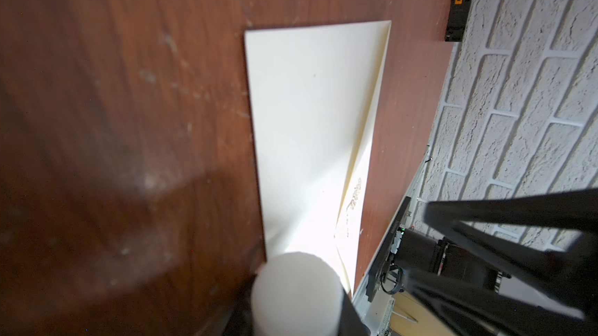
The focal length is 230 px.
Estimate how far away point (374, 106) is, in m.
0.15
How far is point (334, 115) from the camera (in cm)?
11.1
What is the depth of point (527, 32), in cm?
44.1
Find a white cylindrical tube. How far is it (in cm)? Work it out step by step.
Location: (297, 288)
Edge pixels: (251, 301), (342, 301)
Span in pixels = 342 - 251 = 91 px
Real span ~ 2.4 cm
Depth = focal length * real span / span in pixels = 230 * 2.4 / 91 = 6.1 cm
